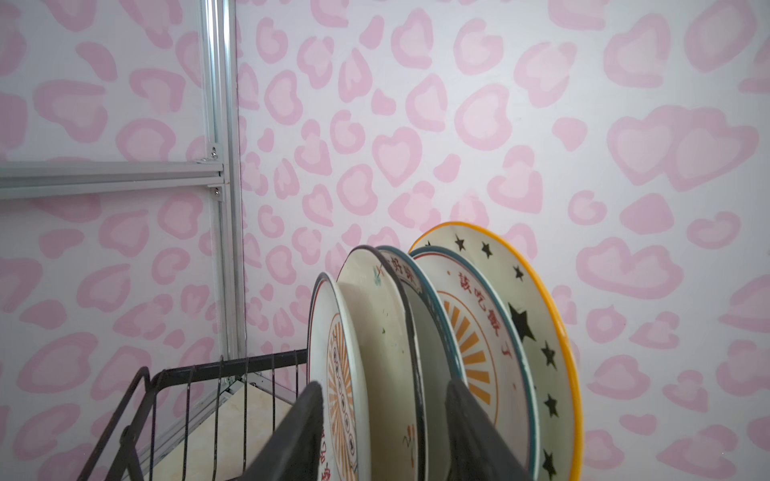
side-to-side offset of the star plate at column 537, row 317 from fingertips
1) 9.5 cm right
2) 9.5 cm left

1

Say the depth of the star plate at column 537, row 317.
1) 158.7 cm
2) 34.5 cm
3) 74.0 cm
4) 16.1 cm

4

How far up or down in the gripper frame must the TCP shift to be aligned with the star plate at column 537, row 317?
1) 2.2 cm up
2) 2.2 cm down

2

